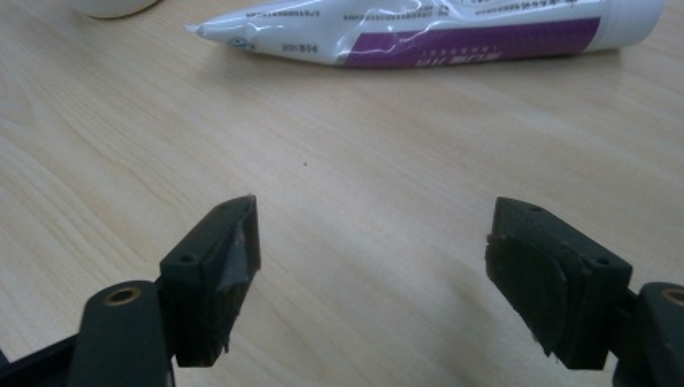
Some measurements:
**Question:** Camera distance of the spot at x=236, y=202?
**Answer:** The camera is 4in from the spot at x=236, y=202.

**Question:** what depth is the spot at x=39, y=160 at
**Answer:** Around 7in.

**Question:** What's the range from the camera to the spot at x=358, y=203?
**Answer:** Roughly 6in from the viewpoint.

